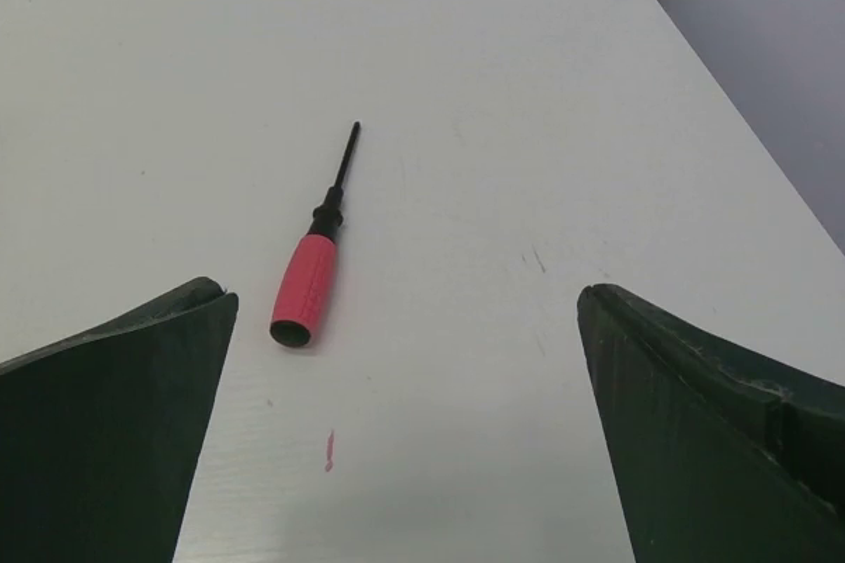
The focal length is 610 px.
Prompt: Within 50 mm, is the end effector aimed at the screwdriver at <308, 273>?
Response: No

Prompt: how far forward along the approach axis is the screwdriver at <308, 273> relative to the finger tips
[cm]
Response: 8.2

